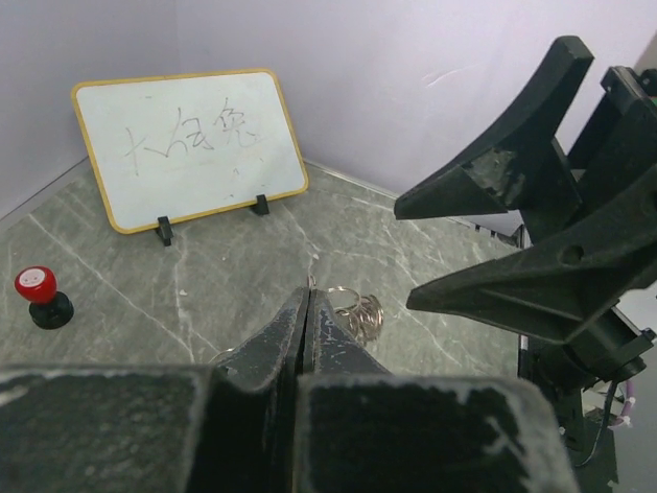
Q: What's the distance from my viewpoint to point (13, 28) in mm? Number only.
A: 478
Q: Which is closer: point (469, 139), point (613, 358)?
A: point (613, 358)
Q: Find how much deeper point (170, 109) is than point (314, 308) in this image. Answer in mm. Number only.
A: 472
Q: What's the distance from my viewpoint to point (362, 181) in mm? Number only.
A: 756
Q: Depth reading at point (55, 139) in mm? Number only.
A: 596
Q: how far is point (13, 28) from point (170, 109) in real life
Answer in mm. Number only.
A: 190
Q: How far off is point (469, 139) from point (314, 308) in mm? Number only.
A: 645
